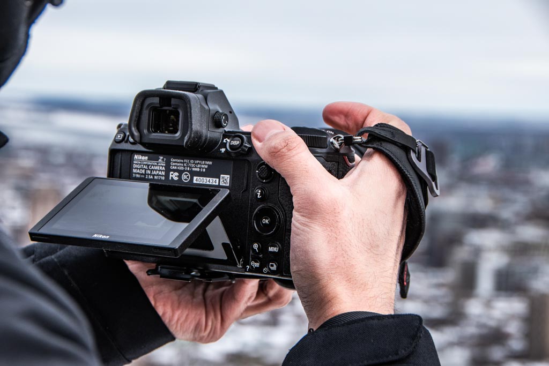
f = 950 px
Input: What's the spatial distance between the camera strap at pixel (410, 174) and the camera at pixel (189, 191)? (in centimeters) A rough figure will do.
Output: 12
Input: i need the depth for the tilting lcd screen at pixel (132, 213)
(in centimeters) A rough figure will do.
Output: 48
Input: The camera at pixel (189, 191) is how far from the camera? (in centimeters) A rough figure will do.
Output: 50
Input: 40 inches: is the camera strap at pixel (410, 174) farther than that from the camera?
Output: Nope.
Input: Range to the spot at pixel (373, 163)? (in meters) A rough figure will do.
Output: 0.46
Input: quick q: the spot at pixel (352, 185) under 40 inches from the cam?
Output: Yep.
